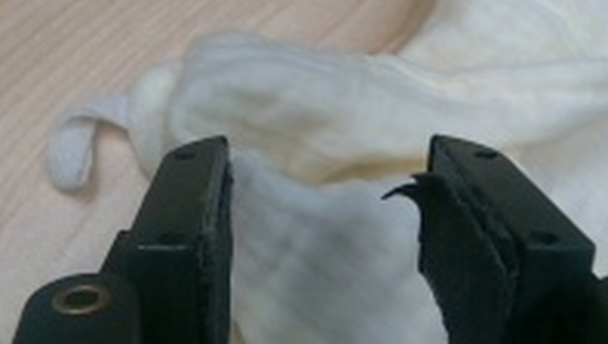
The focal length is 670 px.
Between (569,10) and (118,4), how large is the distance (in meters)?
0.119

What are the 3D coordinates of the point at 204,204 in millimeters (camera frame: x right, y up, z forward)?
(-13, -4, 86)

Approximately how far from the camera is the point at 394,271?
0.128 m

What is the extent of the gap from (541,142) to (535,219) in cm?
8.6

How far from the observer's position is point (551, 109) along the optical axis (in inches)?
5.99

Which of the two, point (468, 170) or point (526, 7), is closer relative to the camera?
point (468, 170)

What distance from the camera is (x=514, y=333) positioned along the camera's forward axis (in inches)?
3.07

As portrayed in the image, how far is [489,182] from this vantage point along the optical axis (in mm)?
91

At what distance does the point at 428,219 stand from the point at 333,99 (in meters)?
0.045

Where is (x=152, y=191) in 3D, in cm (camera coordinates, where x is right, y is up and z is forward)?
(-2.1, -0.3, 9.1)

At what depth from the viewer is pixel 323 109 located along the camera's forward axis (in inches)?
5.43

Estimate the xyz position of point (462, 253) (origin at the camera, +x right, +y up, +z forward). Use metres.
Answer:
(0.021, -0.011, 0.090)

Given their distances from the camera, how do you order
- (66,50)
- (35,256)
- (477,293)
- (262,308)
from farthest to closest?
(66,50)
(35,256)
(262,308)
(477,293)

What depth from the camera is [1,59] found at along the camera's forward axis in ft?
0.576

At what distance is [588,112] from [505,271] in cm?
9.2

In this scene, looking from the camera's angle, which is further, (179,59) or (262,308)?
(179,59)

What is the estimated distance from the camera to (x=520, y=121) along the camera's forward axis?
0.493 feet

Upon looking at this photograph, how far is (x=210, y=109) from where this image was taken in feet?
0.464

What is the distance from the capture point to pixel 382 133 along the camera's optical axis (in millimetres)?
140

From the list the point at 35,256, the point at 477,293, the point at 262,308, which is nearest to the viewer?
the point at 477,293

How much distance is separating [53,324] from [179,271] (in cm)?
1.5
